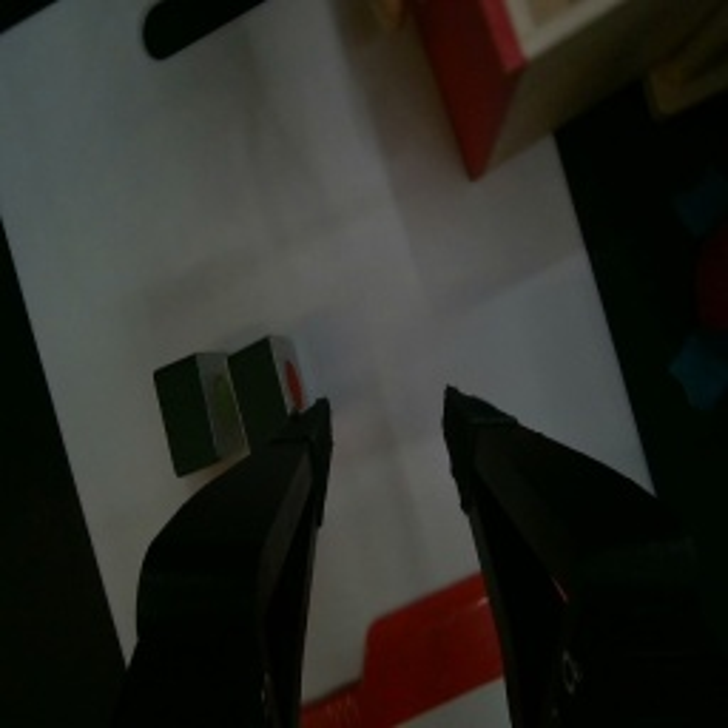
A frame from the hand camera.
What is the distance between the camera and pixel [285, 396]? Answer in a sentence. From where the picture was taken, pixel [285, 396] is about 16.6 cm away.
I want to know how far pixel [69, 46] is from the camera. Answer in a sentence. The camera's distance to pixel [69, 46] comes out to 19.5 cm.
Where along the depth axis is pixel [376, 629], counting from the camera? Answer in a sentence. Pixel [376, 629] lies at roughly 19.6 cm from the camera.
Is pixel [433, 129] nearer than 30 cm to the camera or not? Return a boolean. true
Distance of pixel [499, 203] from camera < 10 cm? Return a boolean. false
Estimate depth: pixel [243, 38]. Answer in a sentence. Pixel [243, 38] sits 19.2 cm from the camera.
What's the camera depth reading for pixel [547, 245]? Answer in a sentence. Pixel [547, 245] sits 19.1 cm from the camera.
